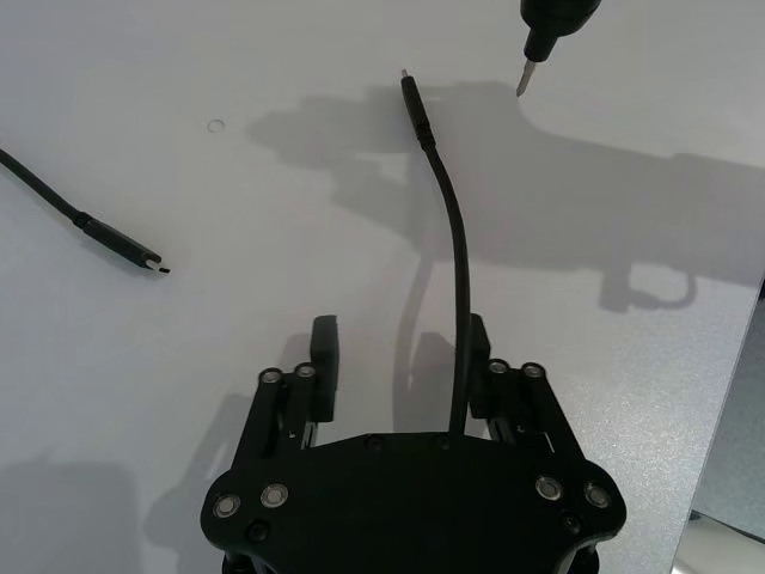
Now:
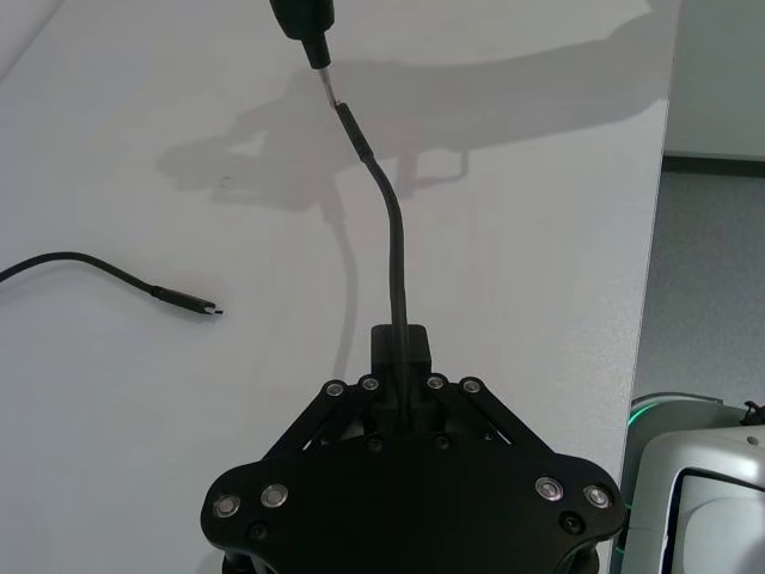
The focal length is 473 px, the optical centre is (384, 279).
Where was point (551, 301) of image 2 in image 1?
[590, 412]
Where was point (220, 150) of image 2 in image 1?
[226, 66]
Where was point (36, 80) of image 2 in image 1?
out of view
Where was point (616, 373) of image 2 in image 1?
[651, 541]
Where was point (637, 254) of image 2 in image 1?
[710, 384]
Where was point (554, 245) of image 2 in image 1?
[610, 337]
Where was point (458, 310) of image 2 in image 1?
hidden
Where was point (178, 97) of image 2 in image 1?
out of view
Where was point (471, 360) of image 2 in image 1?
hidden
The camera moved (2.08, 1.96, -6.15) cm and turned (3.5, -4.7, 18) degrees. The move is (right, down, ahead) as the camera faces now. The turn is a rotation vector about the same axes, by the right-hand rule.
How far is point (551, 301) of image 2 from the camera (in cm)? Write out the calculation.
In image 1: (590, 412)
Lens distortion: small
With the camera's turn undone = (590, 412) rotated by (-3.5, 4.7, -18) degrees = (679, 369)
Disparity in x = 679 − 551 = 128 px
Pixels from centre = 679 − 384 = 295 px
Depth = (focal length × move right − pixels from centre × move ahead) / disparity = (473 × 2.08 − 295 × (-6.15)) / 128 = (983.84 − (-1814.25)) / 128 = 2798.09 / 128 = 21.9 cm
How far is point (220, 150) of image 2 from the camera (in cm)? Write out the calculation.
In image 1: (226, 66)
Lens distortion: small
With the camera's turn undone = (226, 66) rotated by (-3.5, 4.7, -18) degrees = (220, 155)
Disparity in y = 155 − 150 = 5 px, too small to triangulate
Depth ≈ 32.0 cm
